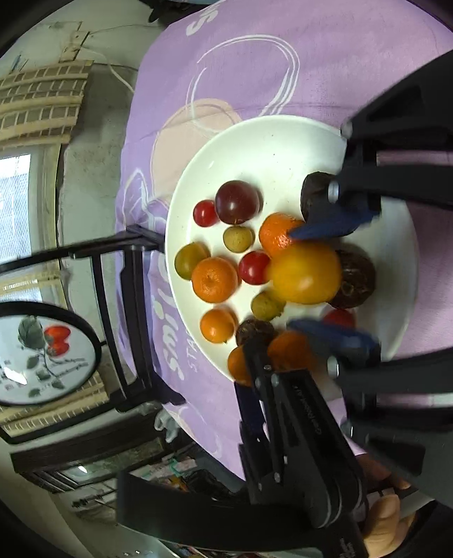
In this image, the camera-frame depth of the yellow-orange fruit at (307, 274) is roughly ten centimetres.
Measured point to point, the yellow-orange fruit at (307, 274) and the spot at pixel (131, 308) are thirty-three centimetres apart.
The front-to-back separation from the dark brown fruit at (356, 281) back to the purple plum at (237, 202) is five centimetres.
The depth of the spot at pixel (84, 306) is eighty-four centimetres.
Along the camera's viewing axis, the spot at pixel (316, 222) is nine centimetres out.
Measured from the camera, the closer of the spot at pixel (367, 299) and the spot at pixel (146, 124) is the spot at pixel (367, 299).
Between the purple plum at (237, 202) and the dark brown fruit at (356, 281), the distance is eleven centimetres.
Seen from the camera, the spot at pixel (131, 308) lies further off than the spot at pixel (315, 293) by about twenty-five centimetres.
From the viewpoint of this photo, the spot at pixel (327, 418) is seven centimetres away.
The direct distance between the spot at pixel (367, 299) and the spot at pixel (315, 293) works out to seven centimetres.
